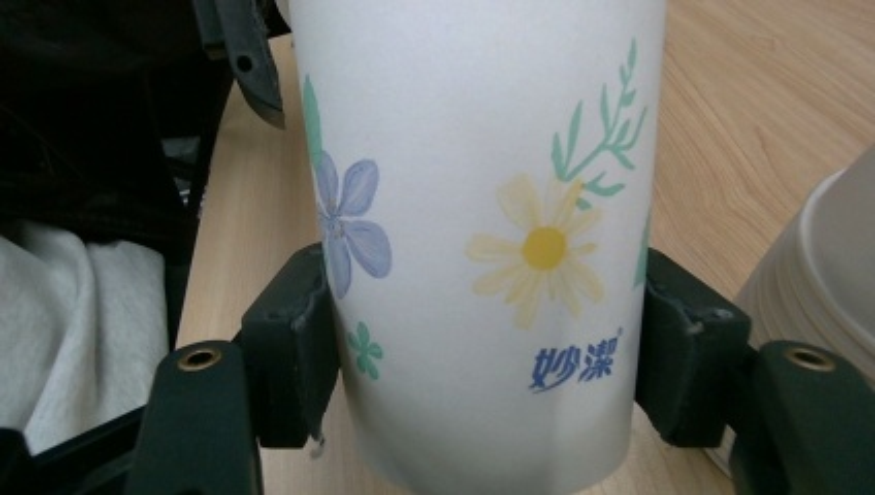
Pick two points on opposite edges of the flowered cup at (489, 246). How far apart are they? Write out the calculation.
Physical span ≈ 5.0 cm
Endpoints: (325, 246), (644, 246)
Span in the image = 644 − 325 = 319 px
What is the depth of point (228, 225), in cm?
28.8
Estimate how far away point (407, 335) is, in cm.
6.7
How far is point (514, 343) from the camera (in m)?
0.065
